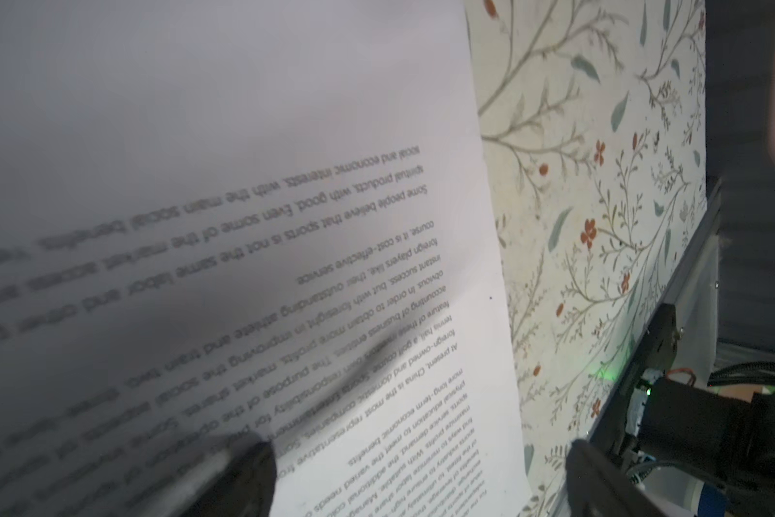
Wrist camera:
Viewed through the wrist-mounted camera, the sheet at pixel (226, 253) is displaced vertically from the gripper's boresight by 5.4 cm up.
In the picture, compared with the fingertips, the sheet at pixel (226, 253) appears higher.
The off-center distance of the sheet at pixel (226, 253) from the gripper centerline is 4.9 cm to the left.
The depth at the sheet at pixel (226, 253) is 8.4 cm.
